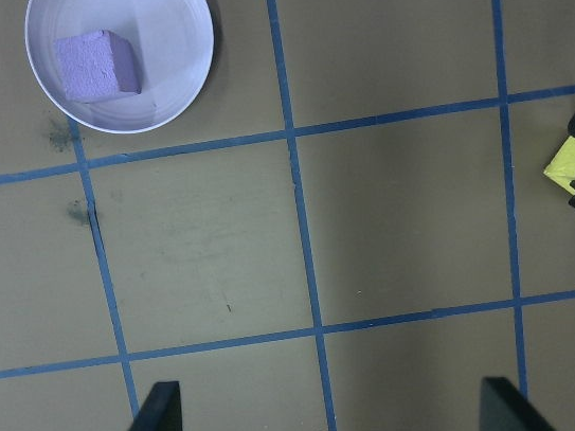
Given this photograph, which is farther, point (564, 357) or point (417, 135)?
point (564, 357)

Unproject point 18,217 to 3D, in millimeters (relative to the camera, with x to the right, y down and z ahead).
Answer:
(-315, 2, 575)

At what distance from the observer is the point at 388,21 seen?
20.92 inches

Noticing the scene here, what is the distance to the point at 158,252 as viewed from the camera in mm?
580

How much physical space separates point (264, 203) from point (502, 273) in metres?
0.294

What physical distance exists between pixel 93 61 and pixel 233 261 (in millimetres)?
261

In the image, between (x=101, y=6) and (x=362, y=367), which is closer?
(x=101, y=6)

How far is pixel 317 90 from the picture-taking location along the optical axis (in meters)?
0.545

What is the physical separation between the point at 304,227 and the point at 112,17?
1.027 ft

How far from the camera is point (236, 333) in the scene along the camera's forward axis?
597mm

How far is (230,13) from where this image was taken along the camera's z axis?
0.532 metres

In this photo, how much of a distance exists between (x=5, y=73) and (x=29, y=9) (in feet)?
0.268

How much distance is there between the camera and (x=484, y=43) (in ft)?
1.752

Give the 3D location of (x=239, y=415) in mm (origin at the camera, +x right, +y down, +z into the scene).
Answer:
(-60, 251, 616)

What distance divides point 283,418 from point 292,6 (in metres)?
0.489

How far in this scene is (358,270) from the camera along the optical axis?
581 mm

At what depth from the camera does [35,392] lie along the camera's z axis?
613 millimetres

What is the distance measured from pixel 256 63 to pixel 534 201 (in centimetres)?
35.5

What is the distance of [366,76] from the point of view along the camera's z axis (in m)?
0.542

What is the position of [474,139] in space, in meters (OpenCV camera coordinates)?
(0.213, -0.087, 0.553)

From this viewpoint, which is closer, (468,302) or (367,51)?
(367,51)
